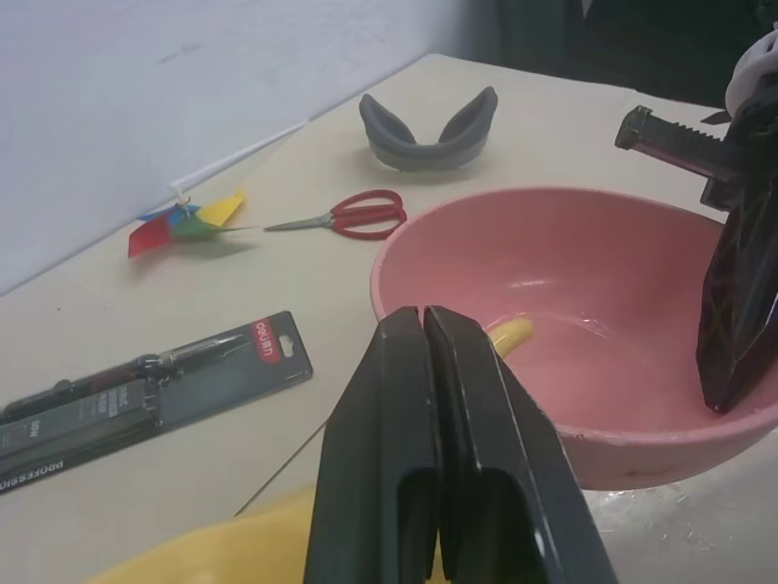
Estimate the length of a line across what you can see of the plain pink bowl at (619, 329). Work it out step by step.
True size ≈ 14.1 cm
Edges: (462, 198), (754, 442)
Size in pixels = √((754 - 462)² + (442 - 198)²) = 381 px
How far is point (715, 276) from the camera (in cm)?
17.2
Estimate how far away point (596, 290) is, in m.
0.220
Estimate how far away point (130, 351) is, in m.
0.372
